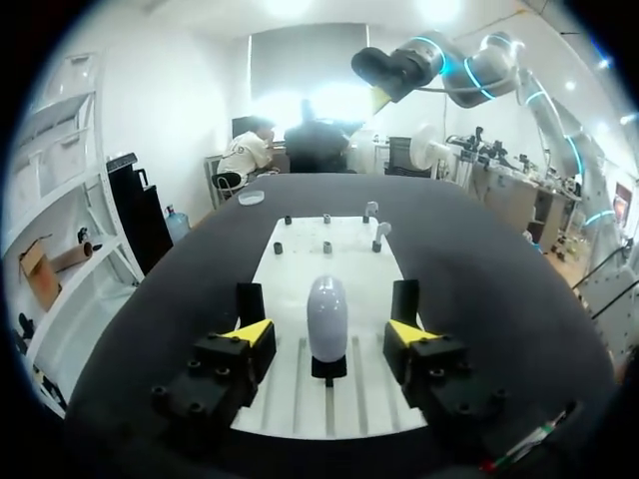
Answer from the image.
### From this vantage point, how far off is the case at column 326, row 317, in cm? Round it.
Around 11cm.

### From this vantage point, how far off is pixel column 473, row 359, in cm? Round it.
Around 12cm.

### From this vantage point, how far off is pixel column 176, row 154, in cm? Round it.
Around 156cm.

### From this vantage point, how far off is pixel column 220, row 223, in cm? Round it.
Around 35cm.

### From this vantage point, how far off is pixel column 335, row 135, in cm? Round it.
Around 159cm.

### From this vantage point, how far off is pixel column 329, row 238, in cm? Round it.
Around 28cm.

